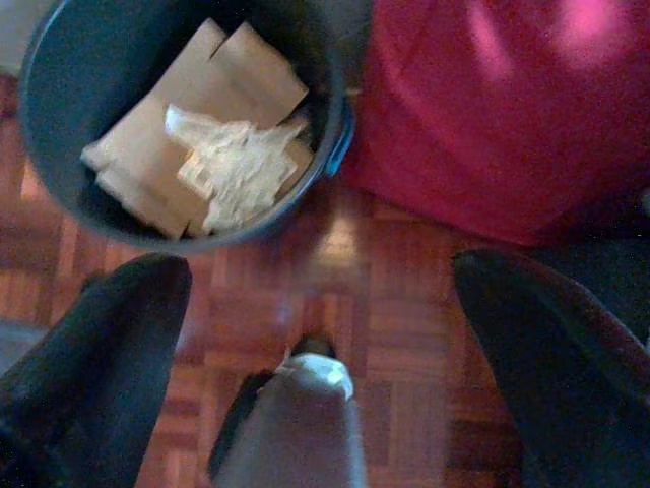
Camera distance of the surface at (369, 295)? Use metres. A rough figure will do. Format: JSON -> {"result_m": 0.63}
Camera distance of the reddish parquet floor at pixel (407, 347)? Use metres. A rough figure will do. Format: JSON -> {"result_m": 0.62}
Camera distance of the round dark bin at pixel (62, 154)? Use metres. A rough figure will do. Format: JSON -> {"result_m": 0.41}
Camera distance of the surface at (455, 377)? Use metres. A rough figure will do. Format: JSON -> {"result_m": 0.61}
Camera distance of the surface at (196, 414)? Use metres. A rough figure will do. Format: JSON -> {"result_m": 0.62}
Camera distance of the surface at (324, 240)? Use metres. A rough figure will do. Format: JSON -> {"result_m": 0.63}
